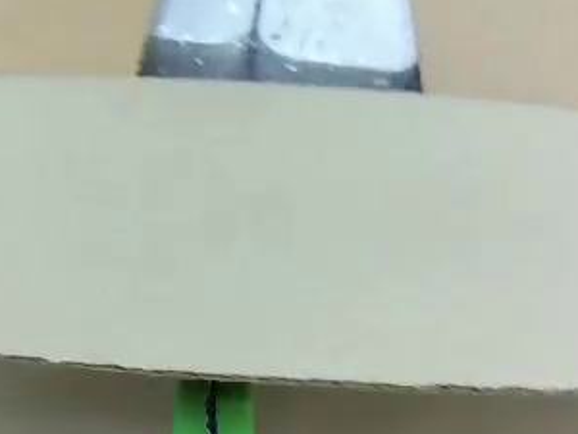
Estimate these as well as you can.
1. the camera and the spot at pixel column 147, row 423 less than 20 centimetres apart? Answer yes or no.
no
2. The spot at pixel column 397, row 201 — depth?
17.3 centimetres
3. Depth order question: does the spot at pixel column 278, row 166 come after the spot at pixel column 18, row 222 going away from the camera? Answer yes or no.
yes
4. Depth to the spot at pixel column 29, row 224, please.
15.1 centimetres
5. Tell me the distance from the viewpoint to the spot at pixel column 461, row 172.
18.7 centimetres
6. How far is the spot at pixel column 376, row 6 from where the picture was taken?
29.4 centimetres
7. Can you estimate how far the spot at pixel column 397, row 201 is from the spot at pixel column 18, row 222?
9.2 centimetres
